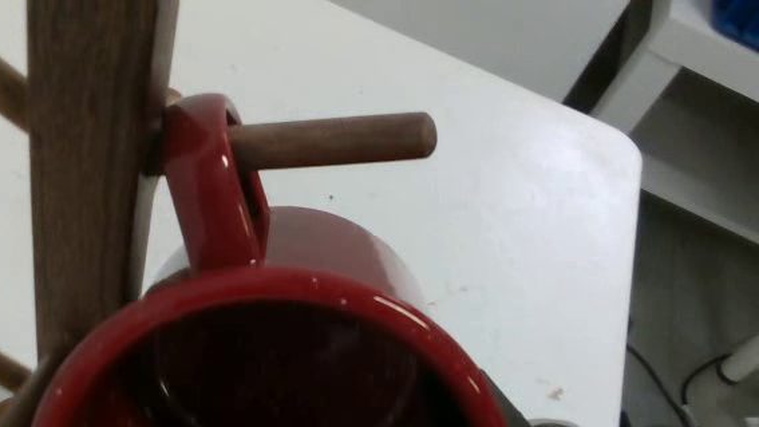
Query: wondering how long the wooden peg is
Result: close to 1.6 inches
